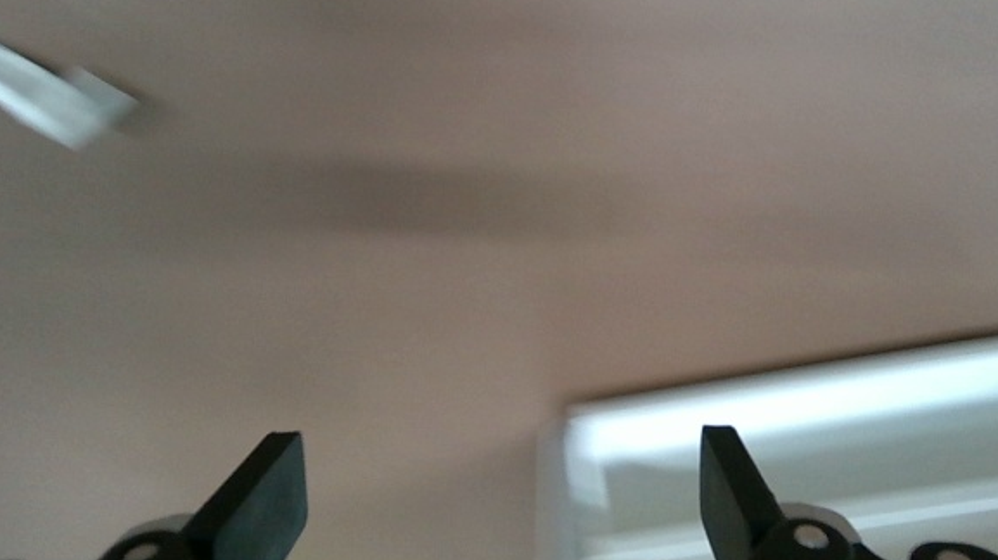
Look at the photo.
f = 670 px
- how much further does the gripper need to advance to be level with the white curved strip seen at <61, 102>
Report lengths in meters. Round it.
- About 0.13 meters
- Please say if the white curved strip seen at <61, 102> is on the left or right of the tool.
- Left
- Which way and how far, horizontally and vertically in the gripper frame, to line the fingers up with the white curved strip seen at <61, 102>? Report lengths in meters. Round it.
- Left by 0.20 meters, then up by 0.09 meters
